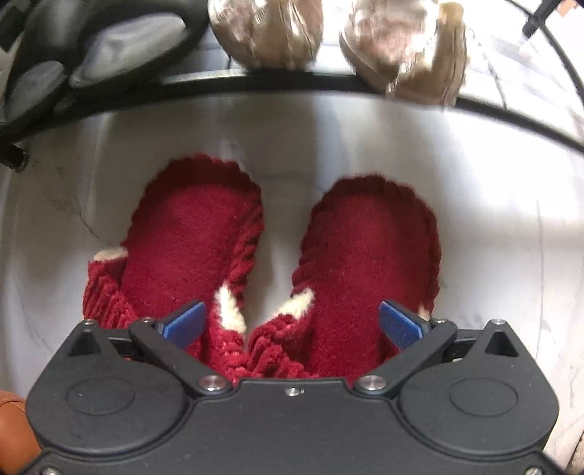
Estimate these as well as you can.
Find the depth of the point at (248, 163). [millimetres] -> 200
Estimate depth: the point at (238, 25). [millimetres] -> 130
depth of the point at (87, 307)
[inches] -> 5.1
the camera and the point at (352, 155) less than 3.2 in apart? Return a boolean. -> False
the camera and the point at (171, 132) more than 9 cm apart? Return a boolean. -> True
